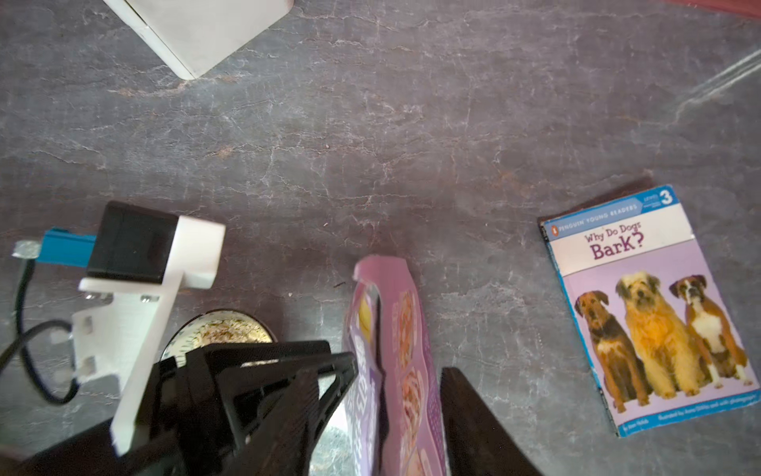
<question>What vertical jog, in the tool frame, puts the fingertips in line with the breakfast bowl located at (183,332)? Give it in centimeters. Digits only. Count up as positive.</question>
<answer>-10.3</answer>
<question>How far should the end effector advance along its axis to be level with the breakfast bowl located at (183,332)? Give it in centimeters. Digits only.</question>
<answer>12.3</answer>
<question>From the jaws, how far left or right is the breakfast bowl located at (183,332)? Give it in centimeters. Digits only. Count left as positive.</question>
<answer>+18.4</answer>
